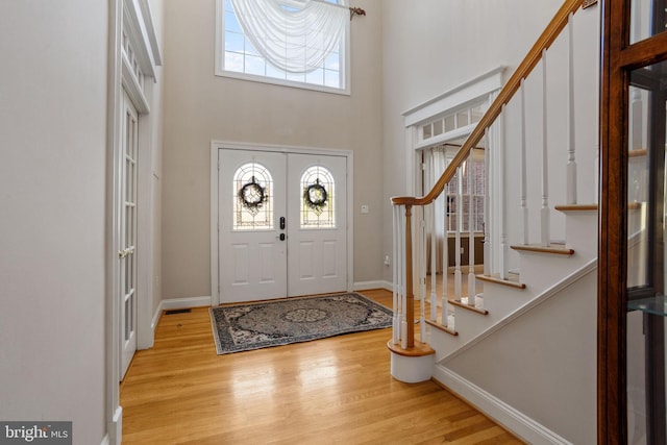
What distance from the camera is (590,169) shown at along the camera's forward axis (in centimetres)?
232

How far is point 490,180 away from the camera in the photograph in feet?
6.79

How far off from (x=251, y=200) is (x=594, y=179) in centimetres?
362

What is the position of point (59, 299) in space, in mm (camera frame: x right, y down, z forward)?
(-853, 240, 1017)

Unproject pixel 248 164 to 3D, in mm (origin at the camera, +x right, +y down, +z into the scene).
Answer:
(-1151, -791, 4418)

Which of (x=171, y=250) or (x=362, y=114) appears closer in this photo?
(x=171, y=250)

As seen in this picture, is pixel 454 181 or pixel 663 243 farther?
pixel 454 181

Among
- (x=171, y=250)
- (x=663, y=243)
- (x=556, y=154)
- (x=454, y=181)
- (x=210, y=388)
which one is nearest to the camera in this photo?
(x=663, y=243)

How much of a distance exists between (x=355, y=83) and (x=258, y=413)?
4.55 meters

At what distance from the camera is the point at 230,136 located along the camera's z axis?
14.2 feet

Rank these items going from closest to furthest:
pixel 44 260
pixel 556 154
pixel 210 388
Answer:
pixel 44 260
pixel 210 388
pixel 556 154

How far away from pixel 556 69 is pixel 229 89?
12.0 ft

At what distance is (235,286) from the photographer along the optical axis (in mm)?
4336

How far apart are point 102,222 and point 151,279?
1733mm

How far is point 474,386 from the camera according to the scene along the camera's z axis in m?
1.98

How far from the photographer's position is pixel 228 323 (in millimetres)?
3480

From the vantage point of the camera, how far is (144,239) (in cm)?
288

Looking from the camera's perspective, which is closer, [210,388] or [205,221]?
[210,388]

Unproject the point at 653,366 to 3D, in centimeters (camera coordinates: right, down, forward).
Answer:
(76, 34, 77)

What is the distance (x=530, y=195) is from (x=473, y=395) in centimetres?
172

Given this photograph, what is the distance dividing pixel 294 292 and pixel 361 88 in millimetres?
3243

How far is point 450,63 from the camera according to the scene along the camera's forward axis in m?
3.75

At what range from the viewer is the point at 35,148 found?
2.87 ft
